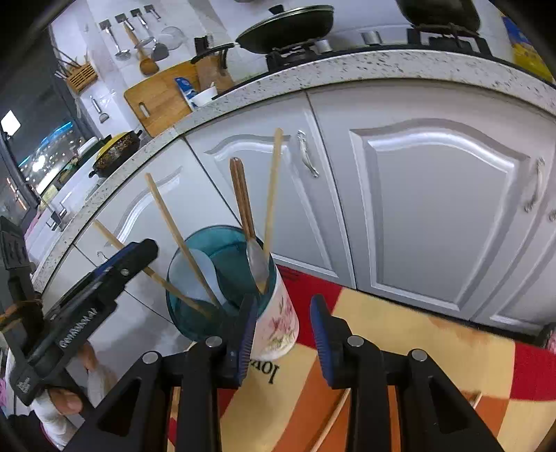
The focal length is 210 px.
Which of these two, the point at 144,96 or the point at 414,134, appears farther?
the point at 144,96

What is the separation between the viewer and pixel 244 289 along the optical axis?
0.773 feet

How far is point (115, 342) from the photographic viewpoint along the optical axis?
506mm

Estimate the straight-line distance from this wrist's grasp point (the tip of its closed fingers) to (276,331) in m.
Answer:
0.08

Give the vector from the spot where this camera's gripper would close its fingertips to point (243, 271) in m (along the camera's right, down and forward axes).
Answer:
(-0.043, -0.008, 0.112)

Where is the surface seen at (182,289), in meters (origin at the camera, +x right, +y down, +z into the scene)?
(-0.107, 0.047, 0.215)

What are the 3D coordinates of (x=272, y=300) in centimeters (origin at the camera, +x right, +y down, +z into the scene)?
(-0.7, 4.5, 17.6)

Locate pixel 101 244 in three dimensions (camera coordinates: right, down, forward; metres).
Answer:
(-0.501, -0.006, 0.444)

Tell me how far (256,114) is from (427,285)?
617 millimetres

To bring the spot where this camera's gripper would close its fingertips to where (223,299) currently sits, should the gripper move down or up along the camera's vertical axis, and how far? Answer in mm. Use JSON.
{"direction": "down", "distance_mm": 24}

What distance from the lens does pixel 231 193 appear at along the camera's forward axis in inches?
27.61

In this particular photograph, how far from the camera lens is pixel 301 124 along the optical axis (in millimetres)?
355

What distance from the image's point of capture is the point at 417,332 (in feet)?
0.65

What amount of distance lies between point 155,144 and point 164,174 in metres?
0.10

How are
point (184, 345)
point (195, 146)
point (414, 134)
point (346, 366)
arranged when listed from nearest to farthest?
point (346, 366), point (414, 134), point (195, 146), point (184, 345)

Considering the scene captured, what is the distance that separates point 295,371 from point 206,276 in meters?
0.15

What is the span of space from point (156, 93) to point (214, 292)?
938 millimetres

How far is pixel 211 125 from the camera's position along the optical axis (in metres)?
0.47

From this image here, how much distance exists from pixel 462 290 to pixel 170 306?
0.65m

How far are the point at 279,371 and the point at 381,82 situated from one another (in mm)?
415

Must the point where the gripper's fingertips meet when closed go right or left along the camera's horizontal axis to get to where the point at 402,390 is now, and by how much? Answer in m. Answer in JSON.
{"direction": "right", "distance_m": 0.048}

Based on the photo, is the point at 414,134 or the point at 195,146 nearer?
the point at 414,134

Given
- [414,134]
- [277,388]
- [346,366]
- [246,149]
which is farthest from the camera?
[246,149]

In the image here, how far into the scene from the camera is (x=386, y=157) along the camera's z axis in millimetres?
315

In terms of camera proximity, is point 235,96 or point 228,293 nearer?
point 228,293

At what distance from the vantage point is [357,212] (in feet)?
1.52

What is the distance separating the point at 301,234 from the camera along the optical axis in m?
0.67
